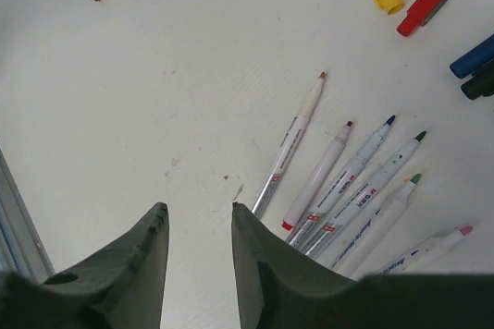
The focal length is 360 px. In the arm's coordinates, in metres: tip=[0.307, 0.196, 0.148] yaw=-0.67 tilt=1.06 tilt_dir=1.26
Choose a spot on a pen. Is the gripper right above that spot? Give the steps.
Pen: pixel (293, 135)
Where the gripper would land: (296, 204)
Offset right in the image ≈ 0.000 m
Offset up in the image ≈ 0.050 m
Image right, in the arm's axes = (cos(yaw), sin(yaw)) = (cos(-0.67), sin(-0.67)) = (0.784, -0.621)
Image up, in the arm's axes = (-sin(yaw), cos(yaw)) = (0.621, 0.784)
Move = offset right × image right + offset up × image up = 0.000 × (0.784, -0.621) + 0.050 × (0.621, 0.784) = (0.031, 0.039) m
New position = tip + move = (0.307, 0.196) + (0.031, 0.039) = (0.338, 0.235) m
Length of the move = √(0.031² + 0.039²) = 0.050 m
Lined up (within 0.02 m)? 0.050 ≥ 0.02, so no
